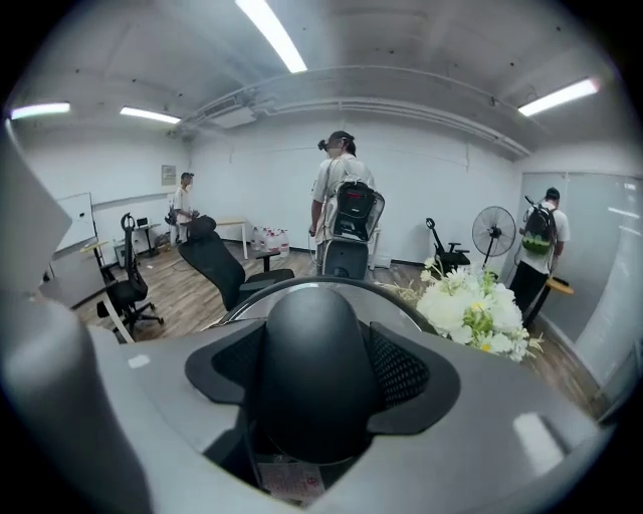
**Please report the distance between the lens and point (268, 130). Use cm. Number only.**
266.1

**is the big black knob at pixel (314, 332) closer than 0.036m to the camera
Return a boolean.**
False

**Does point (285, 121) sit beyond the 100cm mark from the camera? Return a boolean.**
True

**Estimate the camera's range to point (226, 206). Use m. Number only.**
3.466

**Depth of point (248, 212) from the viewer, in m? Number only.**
3.355

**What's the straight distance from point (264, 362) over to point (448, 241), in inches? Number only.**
139.9

